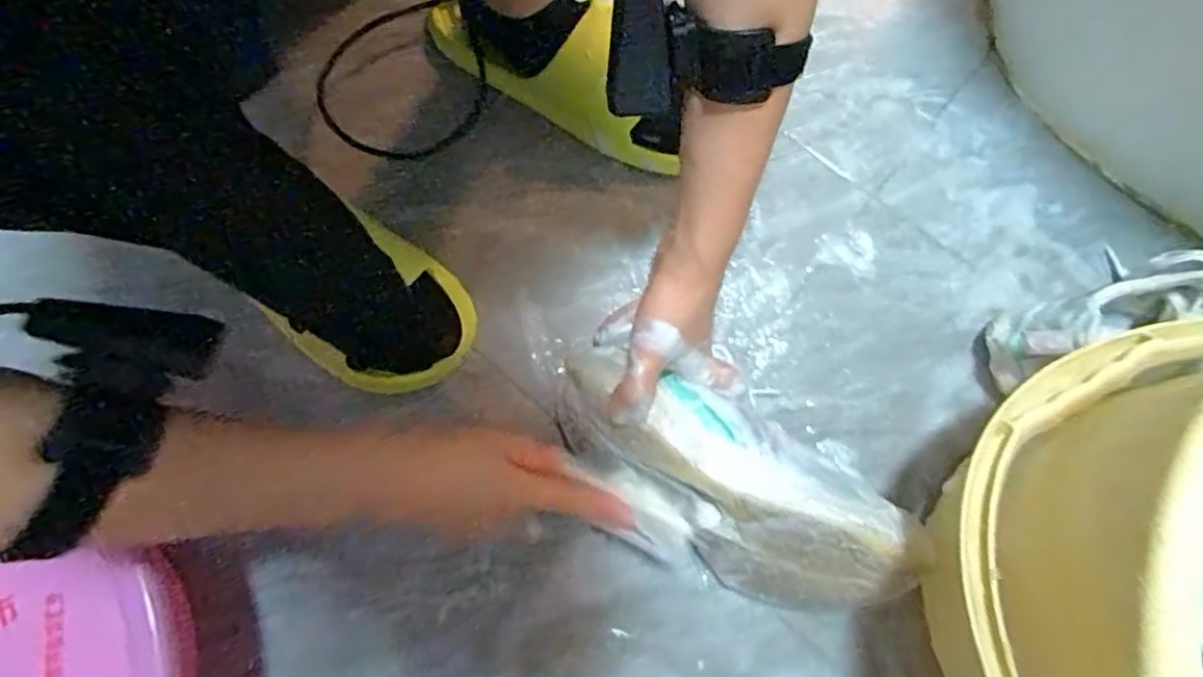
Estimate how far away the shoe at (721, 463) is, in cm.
41.3
